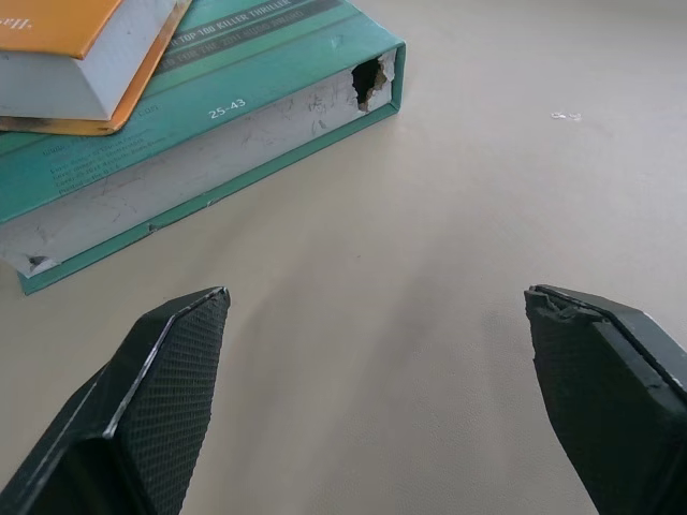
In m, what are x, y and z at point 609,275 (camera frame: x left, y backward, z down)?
(-0.087, -0.135, 0.006)

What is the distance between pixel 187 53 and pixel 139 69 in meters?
0.022

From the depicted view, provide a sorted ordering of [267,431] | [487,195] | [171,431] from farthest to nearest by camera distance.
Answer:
[487,195]
[267,431]
[171,431]

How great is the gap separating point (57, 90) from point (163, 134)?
3.6 cm

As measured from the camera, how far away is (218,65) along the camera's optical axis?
0.169 metres

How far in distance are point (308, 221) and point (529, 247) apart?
0.079m

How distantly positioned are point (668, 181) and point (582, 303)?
0.378 feet

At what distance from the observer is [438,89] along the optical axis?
0.649ft

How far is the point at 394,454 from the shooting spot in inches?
4.26

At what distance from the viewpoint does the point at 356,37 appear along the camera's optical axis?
6.94 inches

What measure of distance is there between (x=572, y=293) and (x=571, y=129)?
118 millimetres

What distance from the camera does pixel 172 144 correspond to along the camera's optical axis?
0.144 metres

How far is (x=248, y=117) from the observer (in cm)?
15.6

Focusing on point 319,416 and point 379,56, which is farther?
point 379,56

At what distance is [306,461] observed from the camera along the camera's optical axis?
108mm

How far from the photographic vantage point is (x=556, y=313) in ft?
0.278

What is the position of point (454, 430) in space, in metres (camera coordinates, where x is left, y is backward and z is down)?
(-0.030, -0.109, 0.045)

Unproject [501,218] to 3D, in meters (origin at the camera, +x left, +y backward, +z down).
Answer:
(-0.059, -0.151, -0.014)

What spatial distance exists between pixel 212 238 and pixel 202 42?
0.089 meters

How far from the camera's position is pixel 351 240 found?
15.2 centimetres

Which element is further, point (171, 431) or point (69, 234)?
point (69, 234)

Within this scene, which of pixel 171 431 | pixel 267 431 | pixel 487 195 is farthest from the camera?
pixel 487 195

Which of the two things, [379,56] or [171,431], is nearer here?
[171,431]
